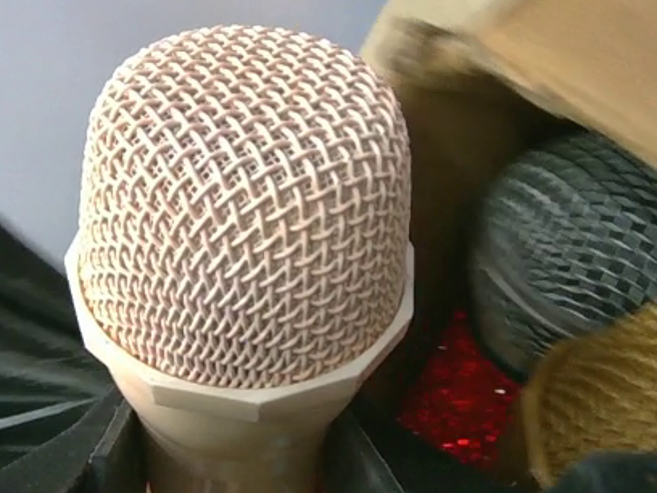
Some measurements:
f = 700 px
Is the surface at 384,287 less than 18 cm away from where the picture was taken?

Yes.

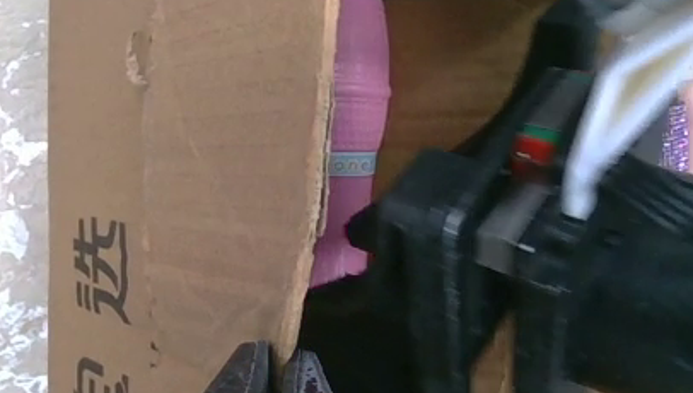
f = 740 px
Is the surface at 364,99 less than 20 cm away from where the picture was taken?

No.

